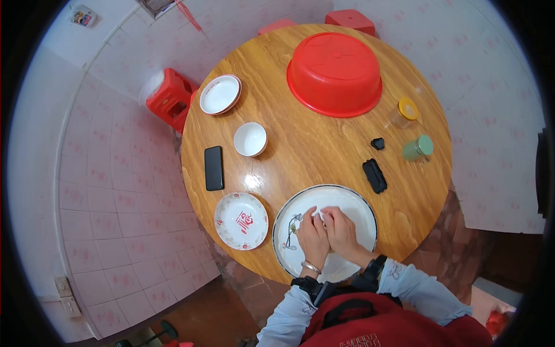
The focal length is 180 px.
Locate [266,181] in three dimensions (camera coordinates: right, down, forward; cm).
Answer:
(-4.6, 2.5, 61.3)

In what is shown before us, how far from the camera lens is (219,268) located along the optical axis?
137.2 cm

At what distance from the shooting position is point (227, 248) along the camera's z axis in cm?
61.5

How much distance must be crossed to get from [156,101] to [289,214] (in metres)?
1.370

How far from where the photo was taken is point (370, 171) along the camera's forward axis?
0.535 metres

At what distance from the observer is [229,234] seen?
1.988 feet

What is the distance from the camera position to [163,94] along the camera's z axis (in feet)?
3.598

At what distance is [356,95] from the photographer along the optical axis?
19.90 inches

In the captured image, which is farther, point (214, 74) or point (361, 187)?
point (214, 74)

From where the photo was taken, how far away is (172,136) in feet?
5.512

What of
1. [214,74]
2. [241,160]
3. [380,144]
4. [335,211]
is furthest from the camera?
[214,74]

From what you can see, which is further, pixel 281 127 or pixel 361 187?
pixel 281 127

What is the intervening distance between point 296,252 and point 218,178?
386 millimetres

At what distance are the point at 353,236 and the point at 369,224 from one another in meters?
0.163

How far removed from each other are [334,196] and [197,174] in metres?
0.533

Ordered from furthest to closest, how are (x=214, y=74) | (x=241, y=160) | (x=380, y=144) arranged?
1. (x=214, y=74)
2. (x=241, y=160)
3. (x=380, y=144)

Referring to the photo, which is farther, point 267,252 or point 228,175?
point 228,175

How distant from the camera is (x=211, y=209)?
648 millimetres

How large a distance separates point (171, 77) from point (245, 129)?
1129 mm

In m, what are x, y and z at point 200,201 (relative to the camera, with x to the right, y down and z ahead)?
(-0.315, 0.109, 0.658)

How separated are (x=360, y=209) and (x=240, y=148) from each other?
1.451 feet

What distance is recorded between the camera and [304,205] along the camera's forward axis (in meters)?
0.565

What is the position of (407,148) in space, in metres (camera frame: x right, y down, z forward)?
(0.479, -0.096, 0.540)
